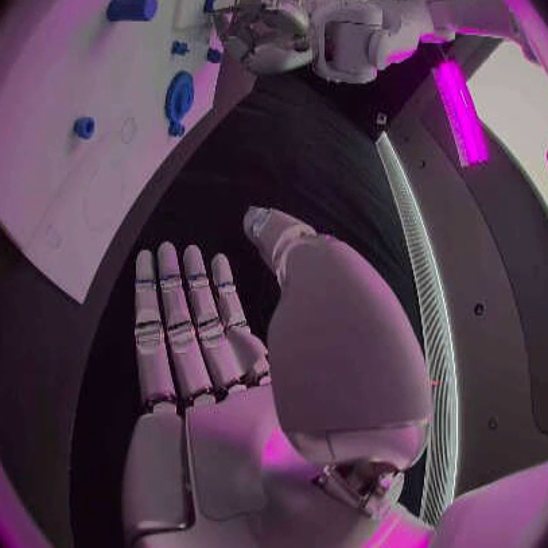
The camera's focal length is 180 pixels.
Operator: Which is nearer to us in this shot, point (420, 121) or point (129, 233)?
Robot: point (129, 233)
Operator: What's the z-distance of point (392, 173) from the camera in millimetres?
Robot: about 1990 mm
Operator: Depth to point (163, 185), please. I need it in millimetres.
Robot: about 292 mm
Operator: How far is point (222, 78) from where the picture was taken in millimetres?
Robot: about 314 mm
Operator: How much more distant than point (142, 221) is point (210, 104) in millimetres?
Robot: about 58 mm
